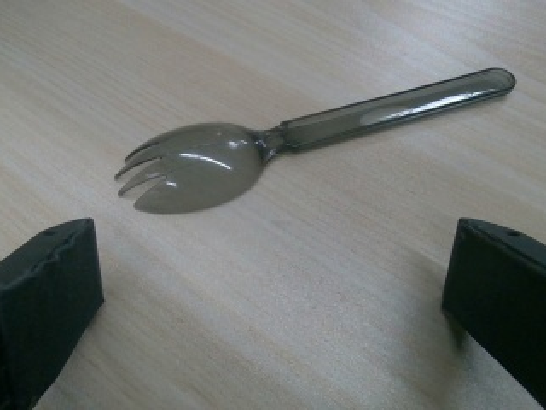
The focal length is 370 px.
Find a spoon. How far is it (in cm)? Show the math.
Pixel: (210, 158)
Edge pixels: (126, 184), (513, 88)
Span in pixels = sqrt((513 - 126)^2 + (184 - 88)^2) = 399 px
Physical span ≈ 13.8 cm
Depth = focal length * physical span / span in pixels = 370 * 13.8 / 399 = 12.8 cm
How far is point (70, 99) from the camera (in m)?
0.132
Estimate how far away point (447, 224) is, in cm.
11.1
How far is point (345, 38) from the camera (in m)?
0.147
